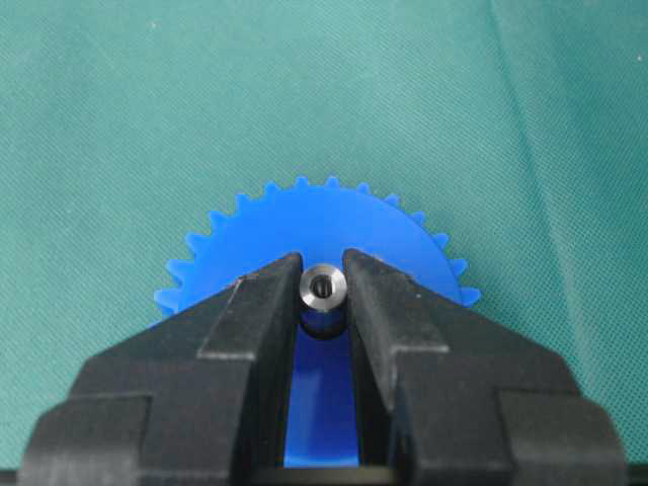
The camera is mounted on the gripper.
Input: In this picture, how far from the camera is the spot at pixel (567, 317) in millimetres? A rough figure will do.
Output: roughly 213mm
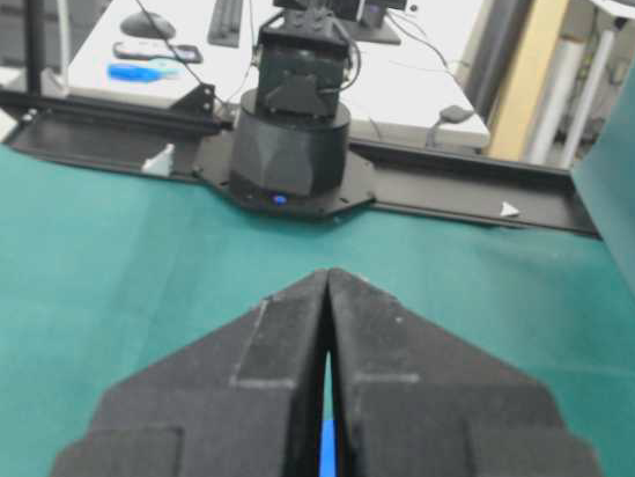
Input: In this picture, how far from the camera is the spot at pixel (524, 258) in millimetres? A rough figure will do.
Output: roughly 759mm
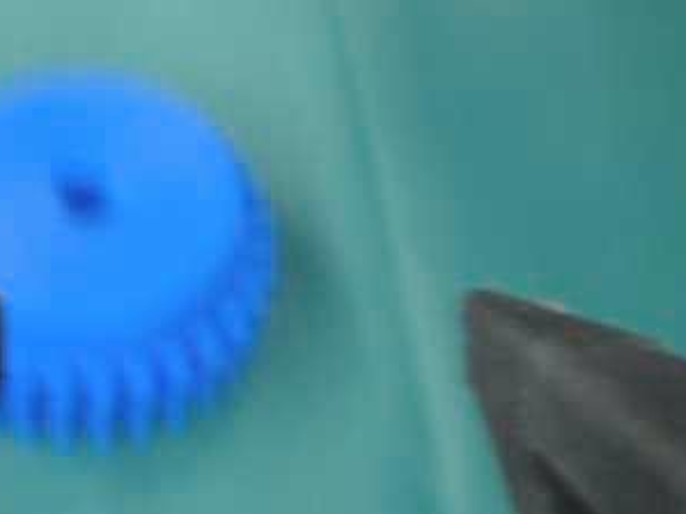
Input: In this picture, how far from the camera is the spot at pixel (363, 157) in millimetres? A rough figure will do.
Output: roughly 429mm
